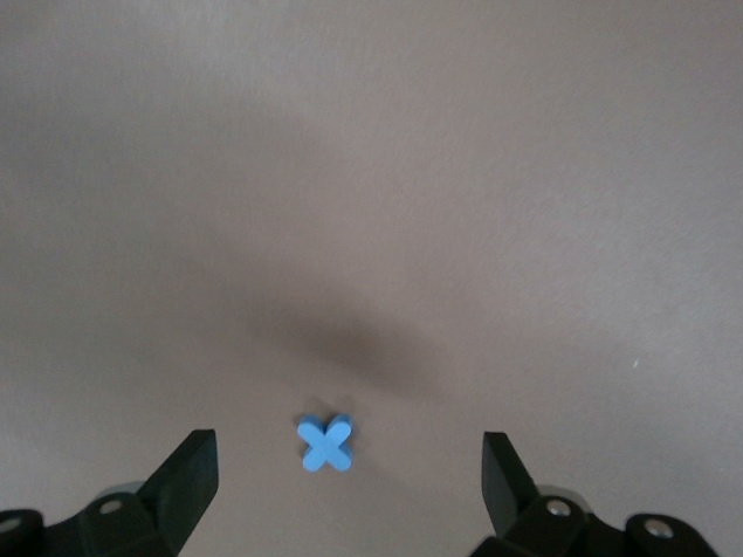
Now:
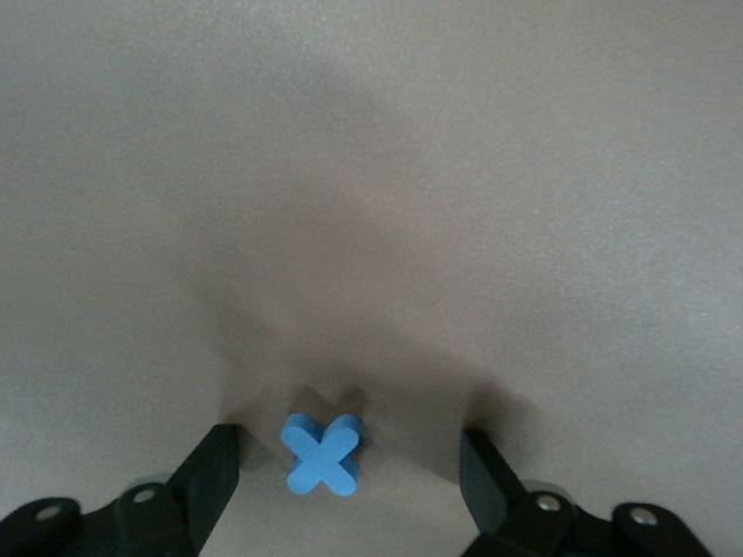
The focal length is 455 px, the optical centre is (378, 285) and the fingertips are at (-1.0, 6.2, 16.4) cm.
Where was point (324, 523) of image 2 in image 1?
[331, 492]
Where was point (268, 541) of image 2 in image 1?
[290, 507]
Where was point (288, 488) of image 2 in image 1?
[303, 467]
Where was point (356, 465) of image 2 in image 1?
[350, 448]
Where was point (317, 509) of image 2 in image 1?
[325, 481]
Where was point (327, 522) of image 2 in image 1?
[332, 491]
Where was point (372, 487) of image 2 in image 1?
[364, 463]
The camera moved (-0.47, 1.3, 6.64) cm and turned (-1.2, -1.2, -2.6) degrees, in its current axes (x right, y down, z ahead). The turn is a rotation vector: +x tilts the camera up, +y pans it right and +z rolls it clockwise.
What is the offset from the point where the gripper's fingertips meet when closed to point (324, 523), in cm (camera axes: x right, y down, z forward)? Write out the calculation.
Same point in image 1: (331, 492)
Lens distortion: small
Without the rotation = (331, 492) rotated by (1.2, 1.2, 2.6) degrees = (332, 478)
Disparity in y = 478 - 523 = -45 px
Pixels from centre = 478 - 285 = 193 px
Depth = (focal length * move down - pixels from centre * move ahead) / disparity = (455 * 1.3 - 193 * 6.64) / (-45) = (591.5 - 1281.52) / (-45) = -690.02 / (-45) = 15.3 cm
Right of the camera = (x - centre x) * depth / focal length = (324 - 378) * 15.3 / 455 = -1.8 cm
Down from the camera = (y - centre y) * depth / focal length = (523 - 285) * 15.3 / 455 = 8.0 cm
From the fingertips = (right, down, depth) - fingertips = (-1.8, 8.0, 15.3) - (-1.0, 6.2, 16.4) = (-0.8, 1.8, -1.1) cm
Between the fingers? maybe
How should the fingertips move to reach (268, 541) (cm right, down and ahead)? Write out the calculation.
Same point in image 1: (290, 507)
Lens distortion: small
Without the rotation = (290, 507) rotated by (1.2, 1.2, 2.6) degrees = (291, 491)
Disparity in y = 491 - 541 = -50 px
Pixels from centre = 491 - 285 = 206 px
Depth = (focal length * move down - pixels from centre * move ahead) / disparity = (455 * 1.3 - 206 * 6.64) / (-50) = (591.5 - 1367.84) / (-50) = -776.34 / (-50) = 15.5 cm
Right of the camera = (x - centre x) * depth / focal length = (268 - 378) * 15.5 / 455 = -3.7 cm
Down from the camera = (y - centre y) * depth / focal length = (541 - 285) * 15.5 / 455 = 8.7 cm
From the fingertips = (right, down, depth) - fingertips = (-3.7, 8.7, 15.5) - (-1.0, 6.2, 16.4) = (-2.7, 2.5, -0.9) cm
Between the fingers? no
